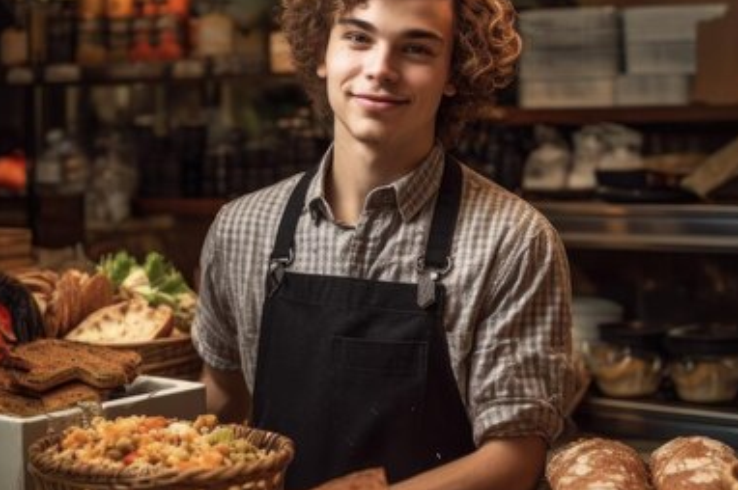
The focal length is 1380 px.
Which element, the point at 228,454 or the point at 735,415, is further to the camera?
the point at 735,415

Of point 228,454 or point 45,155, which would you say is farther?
point 45,155

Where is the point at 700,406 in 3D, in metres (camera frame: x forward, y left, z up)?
(4.16, -1.01, -0.49)

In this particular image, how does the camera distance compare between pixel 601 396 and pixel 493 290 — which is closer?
pixel 493 290

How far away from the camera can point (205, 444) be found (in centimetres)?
212

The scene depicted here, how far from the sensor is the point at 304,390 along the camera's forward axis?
2575 mm

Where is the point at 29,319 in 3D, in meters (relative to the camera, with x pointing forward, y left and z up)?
(3.22, 0.79, -0.17)

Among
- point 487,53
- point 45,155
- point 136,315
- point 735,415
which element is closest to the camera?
point 487,53

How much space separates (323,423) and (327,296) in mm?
235

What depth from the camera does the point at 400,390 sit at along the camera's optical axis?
2493 millimetres

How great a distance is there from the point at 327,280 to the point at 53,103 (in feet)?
16.0

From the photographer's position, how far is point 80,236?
536 centimetres

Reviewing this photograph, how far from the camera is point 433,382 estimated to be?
2485 mm

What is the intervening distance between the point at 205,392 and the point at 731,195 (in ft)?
7.74

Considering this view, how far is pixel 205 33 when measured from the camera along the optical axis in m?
5.98

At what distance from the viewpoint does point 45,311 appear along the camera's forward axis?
10.9 ft

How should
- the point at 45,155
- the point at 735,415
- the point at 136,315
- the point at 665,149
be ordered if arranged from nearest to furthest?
1. the point at 136,315
2. the point at 735,415
3. the point at 665,149
4. the point at 45,155

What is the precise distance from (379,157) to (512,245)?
311 mm

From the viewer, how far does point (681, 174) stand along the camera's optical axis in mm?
4541

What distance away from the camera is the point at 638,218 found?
4.27 meters

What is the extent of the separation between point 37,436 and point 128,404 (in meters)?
0.23

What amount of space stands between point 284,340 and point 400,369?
0.25 meters

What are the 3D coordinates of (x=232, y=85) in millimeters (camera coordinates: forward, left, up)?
(6642, 655, 767)
